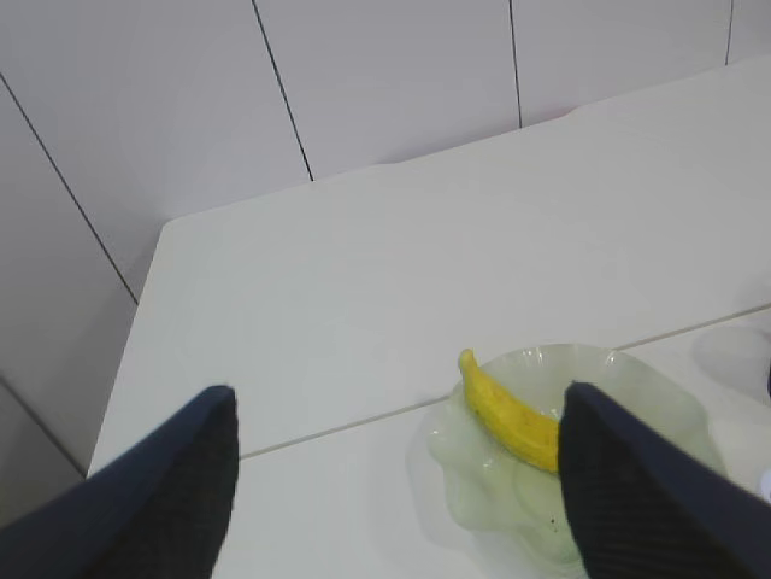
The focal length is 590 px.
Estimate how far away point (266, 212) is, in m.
1.047
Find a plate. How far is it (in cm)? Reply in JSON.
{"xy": [627, 375], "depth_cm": 52.4}
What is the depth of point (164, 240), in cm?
104.9
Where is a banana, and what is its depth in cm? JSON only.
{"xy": [512, 416], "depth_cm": 51.7}
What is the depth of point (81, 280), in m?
1.151
